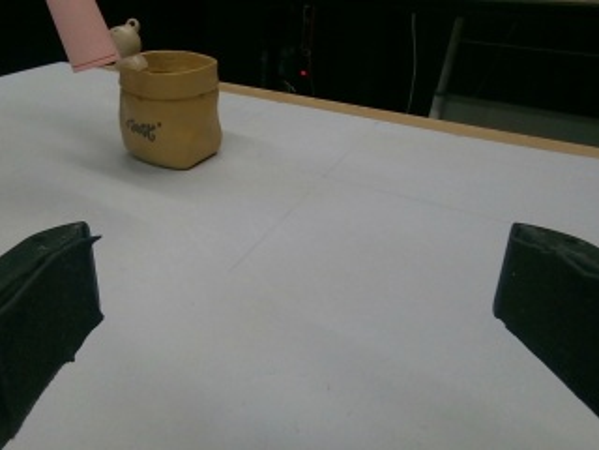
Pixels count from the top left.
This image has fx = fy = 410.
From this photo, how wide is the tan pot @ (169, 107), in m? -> 0.076 metres
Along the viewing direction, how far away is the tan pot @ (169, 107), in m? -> 0.299 metres
